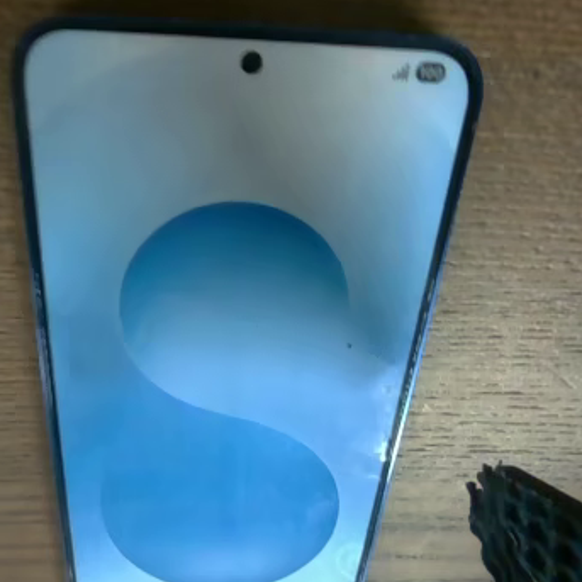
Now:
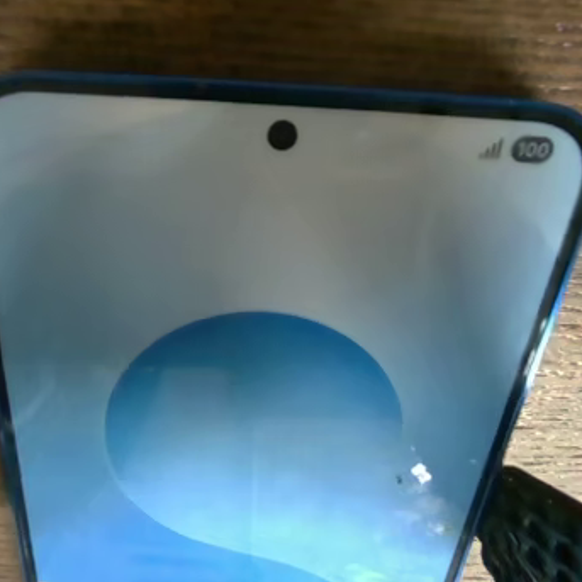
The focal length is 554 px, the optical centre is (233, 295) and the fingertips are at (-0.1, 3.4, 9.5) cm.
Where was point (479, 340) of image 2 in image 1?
[399, 227]
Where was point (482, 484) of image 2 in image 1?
[414, 349]
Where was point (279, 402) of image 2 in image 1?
[250, 279]
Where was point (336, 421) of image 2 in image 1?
[295, 294]
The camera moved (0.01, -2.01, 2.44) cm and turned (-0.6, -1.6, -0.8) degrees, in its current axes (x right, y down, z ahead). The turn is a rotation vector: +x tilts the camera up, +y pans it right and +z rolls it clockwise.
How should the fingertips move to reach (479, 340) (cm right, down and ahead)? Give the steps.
In image 1: (399, 227)
Lens distortion: small
Corrected for the turn = (399, 227) rotated by (0.6, 1.6, 0.8) degrees = (417, 223)
Parallax in y = 223 − 340 = -117 px
Pixels from centre = 223 − 295 = -72 px
Depth = (focal length × move down − pixels from centre × move ahead) / parallax = (554 × (-2.01) − (-72) × 2.44) / (-117) = (-1113.54 − (-175.68)) / (-117) = -937.86 / (-117) = 8.0 cm
Right of the camera = (x − centre x) × depth / focal length = (479 − 233) × 8.0 / 554 = 3.6 cm
Down from the camera = (y − centre y) × depth / focal length = (340 − 295) × 8.0 / 554 = 0.6 cm
Offset = (right, down, depth) − fingertips = (3.6, 0.6, 8.0) − (-0.1, 3.4, 9.5) = (3.7, -2.8, -1.5) cm
Would the fingertips close on that exact spot? no
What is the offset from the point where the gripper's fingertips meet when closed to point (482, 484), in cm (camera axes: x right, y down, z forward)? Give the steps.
In image 1: (414, 349)
Lens distortion: small
Corrected for the turn = (414, 349) rotated by (0.6, 1.6, 0.8) degrees = (430, 346)
Parallax in y = 346 − 484 = -138 px
Pixels from centre = 346 − 295 = 51 px
Depth = (focal length × move down − pixels from centre × move ahead) / parallax = (554 × (-2.01) − 51 × 2.44) / (-138) = (-1113.54 − 124.44) / (-138) = -1237.98 / (-138) = 9.0 cm
Right of the camera = (x − centre x) × depth / focal length = (482 − 233) × 9.0 / 554 = 4.0 cm
Down from the camera = (y − centre y) × depth / focal length = (484 − 295) × 9.0 / 554 = 3.1 cm
Offset = (right, down, depth) − fingertips = (4.0, 3.1, 9.0) − (-0.1, 3.4, 9.5) = (4.1, -0.3, -0.5) cm
Would the fingertips close on that exact spot? maybe
